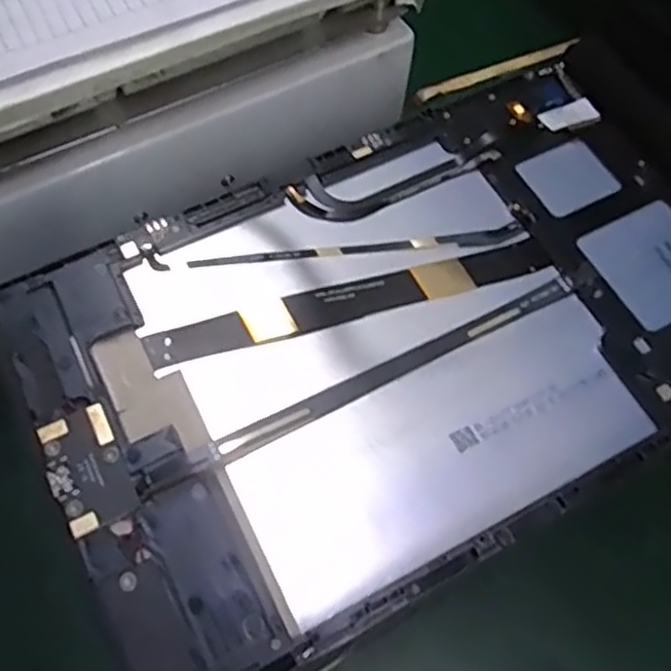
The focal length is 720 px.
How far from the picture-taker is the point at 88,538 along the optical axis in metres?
0.21

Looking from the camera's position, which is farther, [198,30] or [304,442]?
[198,30]

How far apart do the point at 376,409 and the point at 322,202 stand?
8.3 centimetres

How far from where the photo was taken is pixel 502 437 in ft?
0.76

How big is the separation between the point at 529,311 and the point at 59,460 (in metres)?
0.16

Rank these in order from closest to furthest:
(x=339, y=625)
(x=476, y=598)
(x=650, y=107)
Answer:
(x=339, y=625) < (x=476, y=598) < (x=650, y=107)

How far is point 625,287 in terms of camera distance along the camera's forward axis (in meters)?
0.26

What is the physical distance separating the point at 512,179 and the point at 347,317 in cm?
8.6

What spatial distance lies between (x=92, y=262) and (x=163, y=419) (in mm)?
63

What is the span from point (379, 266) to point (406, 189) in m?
0.04

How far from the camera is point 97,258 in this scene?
248 millimetres

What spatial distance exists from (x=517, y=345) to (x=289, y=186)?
3.94 inches

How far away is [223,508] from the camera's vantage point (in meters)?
0.21

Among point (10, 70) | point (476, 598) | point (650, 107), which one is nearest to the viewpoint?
point (10, 70)

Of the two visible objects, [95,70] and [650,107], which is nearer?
[95,70]

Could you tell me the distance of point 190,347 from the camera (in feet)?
0.79

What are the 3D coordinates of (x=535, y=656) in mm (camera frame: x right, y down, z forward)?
(87, 140, 333)

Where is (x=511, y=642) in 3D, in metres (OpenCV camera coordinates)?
(0.077, 0.136, 0.336)

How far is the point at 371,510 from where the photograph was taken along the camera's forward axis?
22.1 cm

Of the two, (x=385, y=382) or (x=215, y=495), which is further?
(x=385, y=382)

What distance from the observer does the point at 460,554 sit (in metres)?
0.22

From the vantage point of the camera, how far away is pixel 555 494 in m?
0.22

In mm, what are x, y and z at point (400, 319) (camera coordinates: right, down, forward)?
(22, -6, 248)
